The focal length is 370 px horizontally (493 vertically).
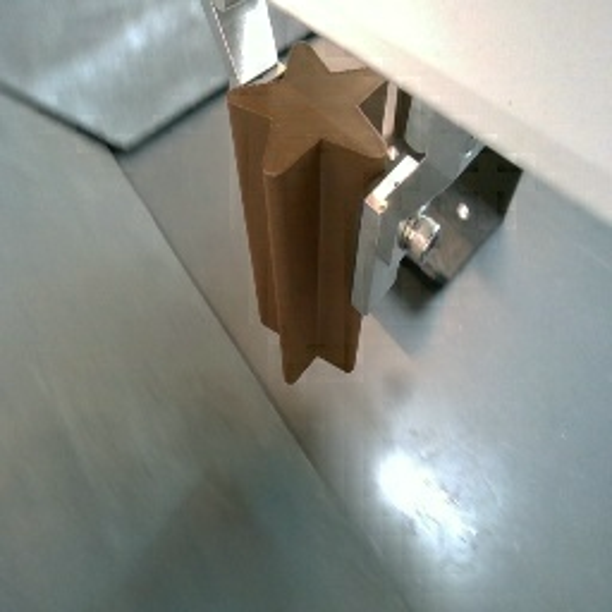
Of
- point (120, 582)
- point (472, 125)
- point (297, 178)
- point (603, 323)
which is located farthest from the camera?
point (603, 323)

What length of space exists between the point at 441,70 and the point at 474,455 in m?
0.211

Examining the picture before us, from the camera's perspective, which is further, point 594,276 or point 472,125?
point 594,276

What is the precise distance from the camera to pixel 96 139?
0.377 m

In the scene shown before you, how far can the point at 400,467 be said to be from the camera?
233mm

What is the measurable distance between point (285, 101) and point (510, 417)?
0.213 meters

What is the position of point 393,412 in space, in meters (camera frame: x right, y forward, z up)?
(0.063, 0.248, -0.053)

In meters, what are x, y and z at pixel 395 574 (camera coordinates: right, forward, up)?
(0.054, 0.208, -0.113)

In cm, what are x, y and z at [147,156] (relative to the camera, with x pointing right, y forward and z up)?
(-15.7, 38.3, 11.5)

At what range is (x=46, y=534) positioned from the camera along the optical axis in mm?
128

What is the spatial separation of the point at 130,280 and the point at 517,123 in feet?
0.789

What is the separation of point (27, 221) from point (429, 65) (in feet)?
0.843

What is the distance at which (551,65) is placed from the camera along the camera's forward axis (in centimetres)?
5.7

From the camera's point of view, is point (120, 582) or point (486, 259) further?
point (486, 259)

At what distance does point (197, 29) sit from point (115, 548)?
0.400m

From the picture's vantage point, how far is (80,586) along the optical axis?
0.124 meters

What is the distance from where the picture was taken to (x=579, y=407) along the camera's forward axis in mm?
240

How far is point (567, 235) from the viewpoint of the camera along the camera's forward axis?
29.9 centimetres

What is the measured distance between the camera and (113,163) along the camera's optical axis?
36.4cm

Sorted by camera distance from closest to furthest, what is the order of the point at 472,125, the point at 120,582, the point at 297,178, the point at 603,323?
the point at 472,125, the point at 297,178, the point at 120,582, the point at 603,323

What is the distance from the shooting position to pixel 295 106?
117 mm

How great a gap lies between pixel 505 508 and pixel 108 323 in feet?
0.802

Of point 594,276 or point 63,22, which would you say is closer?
point 594,276
